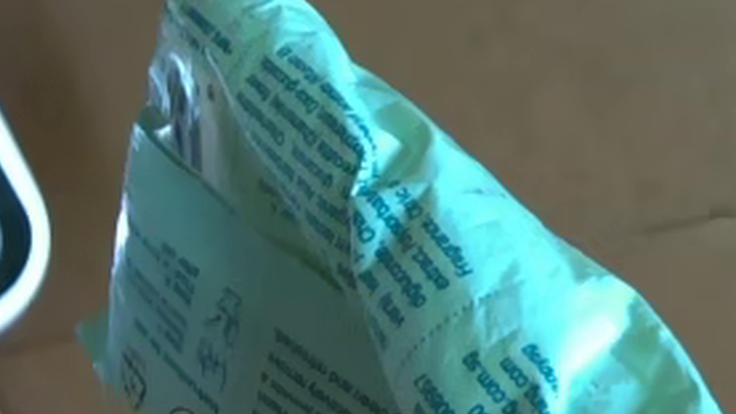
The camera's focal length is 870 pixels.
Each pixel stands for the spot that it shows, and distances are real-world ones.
Q1. How much is the distance from the spot at pixel <418, 303> to the spot at pixel <102, 253>?
A1. 239 millimeters

Q2. Compute the depth of the spot at pixel <418, 303> in camera coordinates.
A2. 82 millimeters

Q3. At what distance from the camera does the spot at pixel <152, 25> appear?
A3. 271 millimeters

